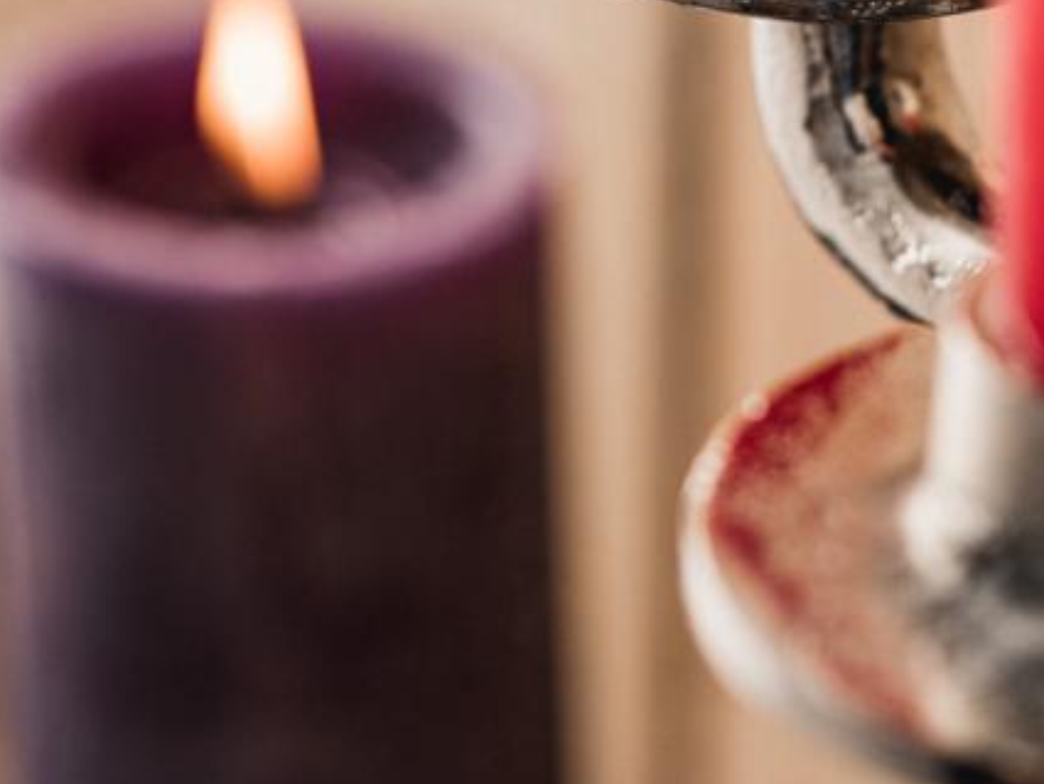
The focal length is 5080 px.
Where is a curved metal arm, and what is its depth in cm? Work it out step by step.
Pixel: (878, 153)
Edge pixels: (811, 25), (949, 301)
Apparent span = √((949 − 811)² + (301 − 25)²) = 309 px
Real span ≈ 2.3 cm
Distance from the camera = focal length × real span ÷ apparent span = 5080 × 2.3 ÷ 309 = 37.8 cm
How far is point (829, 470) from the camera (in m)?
0.329
